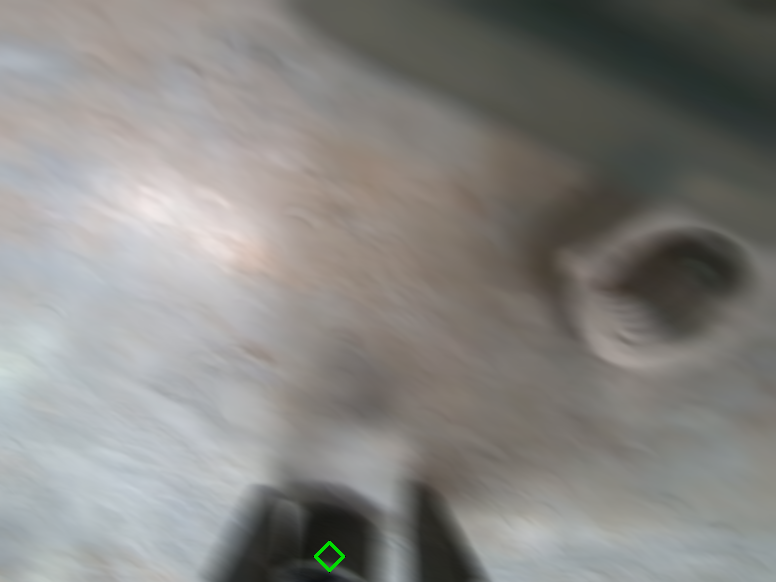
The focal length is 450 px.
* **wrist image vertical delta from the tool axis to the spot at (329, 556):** 0.7 cm down
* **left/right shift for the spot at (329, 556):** 0.2 cm to the left
